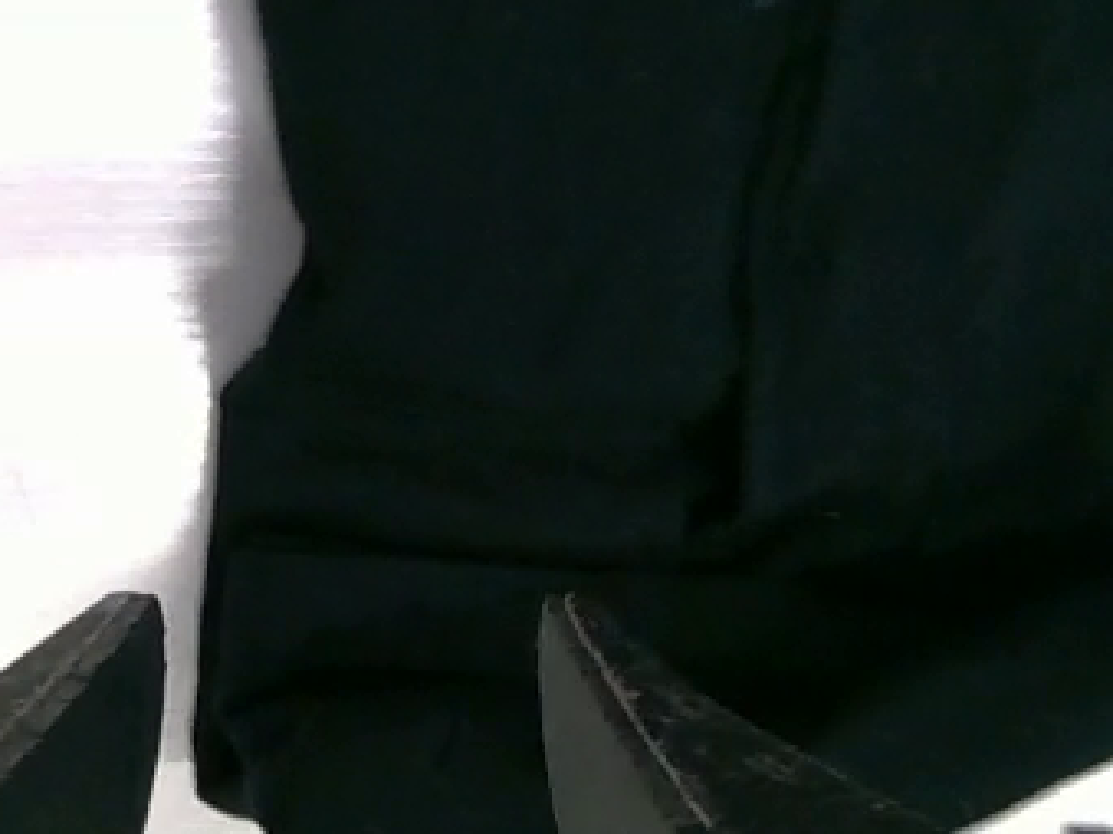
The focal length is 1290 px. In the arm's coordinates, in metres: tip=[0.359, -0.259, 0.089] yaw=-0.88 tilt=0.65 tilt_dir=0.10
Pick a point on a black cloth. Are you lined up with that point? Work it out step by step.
Black cloth: pixel (796, 73)
Where the gripper would land if it went straight down: (187, 430)
Error right in the picture: about 0.108 m
Error up in the picture: about 0.054 m
Picture right, in the arm's axes = (cos(yaw), sin(yaw)) = (cos(-0.88), sin(-0.88)) = (0.637, -0.771)
Picture up, in the arm's axes = (-sin(yaw), cos(yaw)) = (0.771, 0.637)
Move = error right * picture right + error up * picture up = 0.108 * (0.637, -0.771) + 0.054 * (0.771, 0.637) = (0.110, -0.049) m
Goal = tip + move = (0.359, -0.259) + (0.110, -0.049) = (0.469, -0.308) m
Length of the move = sqrt(0.110^2 + (-0.049)^2) = 0.120 m
Lined up (within 0.02 m)? 0.120 >= 0.02, so no
